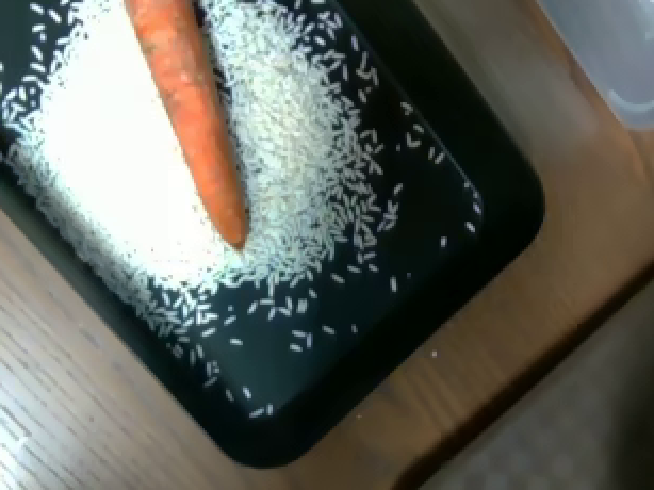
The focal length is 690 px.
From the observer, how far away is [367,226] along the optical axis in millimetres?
334

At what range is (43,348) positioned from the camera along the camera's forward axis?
296 millimetres

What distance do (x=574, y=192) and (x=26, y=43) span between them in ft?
0.895

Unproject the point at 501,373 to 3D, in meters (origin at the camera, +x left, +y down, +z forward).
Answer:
(-0.090, 0.067, 0.354)

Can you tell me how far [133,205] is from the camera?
0.999ft

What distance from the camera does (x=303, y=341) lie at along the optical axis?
324mm

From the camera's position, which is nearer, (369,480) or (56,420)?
(56,420)

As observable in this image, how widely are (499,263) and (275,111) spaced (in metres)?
0.130

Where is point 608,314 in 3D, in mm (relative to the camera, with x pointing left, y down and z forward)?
(-150, 38, 372)

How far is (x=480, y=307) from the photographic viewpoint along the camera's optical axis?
0.352 meters

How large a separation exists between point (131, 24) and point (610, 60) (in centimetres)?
23.0

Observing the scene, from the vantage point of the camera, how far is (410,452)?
340 mm

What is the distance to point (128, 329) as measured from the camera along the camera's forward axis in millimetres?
301

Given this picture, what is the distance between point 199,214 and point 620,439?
0.253 metres

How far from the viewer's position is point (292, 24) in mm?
327

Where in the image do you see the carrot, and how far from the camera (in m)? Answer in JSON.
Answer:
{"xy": [186, 88], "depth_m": 0.295}

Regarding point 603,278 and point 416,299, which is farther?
point 603,278

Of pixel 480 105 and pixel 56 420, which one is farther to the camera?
pixel 480 105
